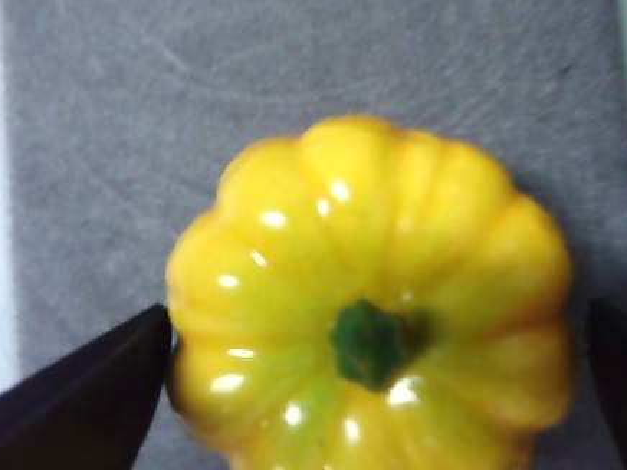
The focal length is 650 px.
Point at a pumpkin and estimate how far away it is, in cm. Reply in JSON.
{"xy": [371, 322], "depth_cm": 9.1}
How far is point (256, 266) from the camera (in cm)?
9.9
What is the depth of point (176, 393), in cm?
10.2
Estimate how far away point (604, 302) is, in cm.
11.8
